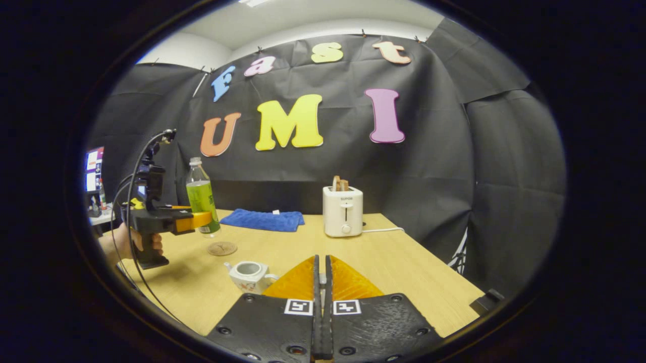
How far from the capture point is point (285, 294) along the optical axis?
0.252 feet

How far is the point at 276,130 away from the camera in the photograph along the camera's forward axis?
0.750 m

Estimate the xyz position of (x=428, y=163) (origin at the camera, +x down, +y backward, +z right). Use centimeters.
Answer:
(-11.5, -61.1, 47.2)

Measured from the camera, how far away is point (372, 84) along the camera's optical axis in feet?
2.109

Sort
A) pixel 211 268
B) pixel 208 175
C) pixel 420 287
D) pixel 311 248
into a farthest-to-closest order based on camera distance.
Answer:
pixel 208 175
pixel 311 248
pixel 211 268
pixel 420 287

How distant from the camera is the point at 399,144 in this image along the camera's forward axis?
638 millimetres

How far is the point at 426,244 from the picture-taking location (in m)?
0.625

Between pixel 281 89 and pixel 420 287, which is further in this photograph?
pixel 281 89

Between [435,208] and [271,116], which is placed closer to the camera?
[435,208]

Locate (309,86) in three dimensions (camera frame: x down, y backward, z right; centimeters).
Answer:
(-61.0, -71.5, -8.3)

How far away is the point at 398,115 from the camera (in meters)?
0.610

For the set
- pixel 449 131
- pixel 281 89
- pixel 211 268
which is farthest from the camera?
pixel 281 89

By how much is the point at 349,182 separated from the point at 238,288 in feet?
2.040

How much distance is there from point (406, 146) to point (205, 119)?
1285 millimetres

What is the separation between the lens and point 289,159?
74.4 centimetres

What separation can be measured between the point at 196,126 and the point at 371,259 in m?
1.370

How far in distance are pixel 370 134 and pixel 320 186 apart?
35.0 centimetres

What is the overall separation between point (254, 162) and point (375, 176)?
60.4 centimetres

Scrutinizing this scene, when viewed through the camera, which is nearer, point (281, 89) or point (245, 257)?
point (245, 257)

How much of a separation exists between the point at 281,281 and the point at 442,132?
83.8 cm

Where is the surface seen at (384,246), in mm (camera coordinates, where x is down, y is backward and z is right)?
(198, -413, 173)

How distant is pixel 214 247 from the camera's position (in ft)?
1.171

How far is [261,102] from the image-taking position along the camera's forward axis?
2.498ft
